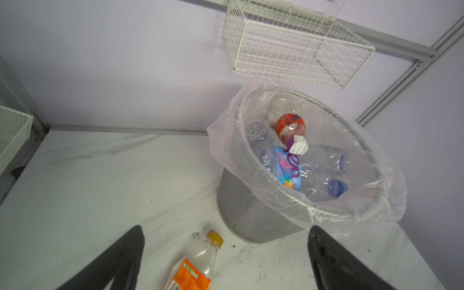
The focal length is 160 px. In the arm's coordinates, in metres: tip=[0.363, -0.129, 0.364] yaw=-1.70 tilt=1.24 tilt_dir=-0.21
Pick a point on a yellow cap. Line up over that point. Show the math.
Yellow cap: pixel (213, 236)
Spot straight below the gripper: below the picture
Error right in the picture ≈ 0.043 m
Error up in the picture ≈ 0.083 m
Picture right, in the arm's axes = (cos(yaw), sin(yaw)) = (cos(-1.70), sin(-1.70)) = (-0.129, -0.992)
Picture up, in the arm's axes = (-sin(yaw), cos(yaw)) = (0.992, -0.129)
Move = error right × picture right + error up × picture up = 0.043 × (-0.129, -0.992) + 0.083 × (0.992, -0.129) = (0.077, -0.053) m
Target = tip + move = (0.363, -0.129) + (0.077, -0.053) = (0.440, -0.182) m
Distance to move = √(0.077² + (-0.053)²) = 0.093 m
Lined up before the move (within 0.02 m)? 0.093 ≥ 0.02, so no
